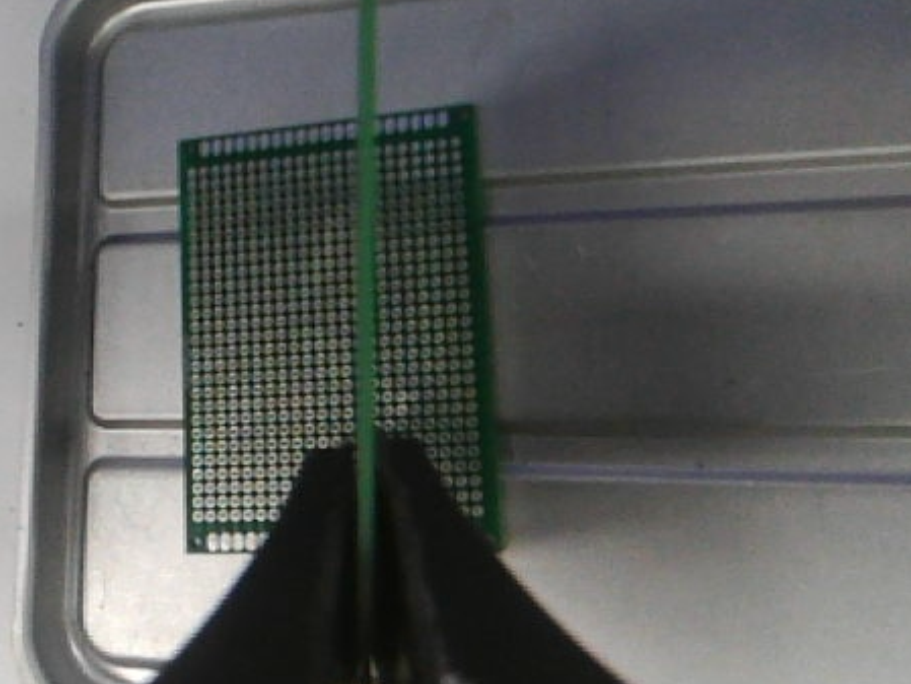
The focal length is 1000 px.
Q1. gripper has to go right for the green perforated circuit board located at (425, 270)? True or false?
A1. true

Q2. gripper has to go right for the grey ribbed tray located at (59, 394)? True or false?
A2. false

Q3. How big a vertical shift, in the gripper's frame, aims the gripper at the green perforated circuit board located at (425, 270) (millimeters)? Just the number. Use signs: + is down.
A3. -2

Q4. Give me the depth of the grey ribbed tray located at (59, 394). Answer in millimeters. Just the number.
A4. 202

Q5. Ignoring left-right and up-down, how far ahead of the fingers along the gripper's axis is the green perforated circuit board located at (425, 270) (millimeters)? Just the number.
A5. 74

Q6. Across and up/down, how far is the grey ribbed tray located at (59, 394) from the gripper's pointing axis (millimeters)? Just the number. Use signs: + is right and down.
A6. -61, 28

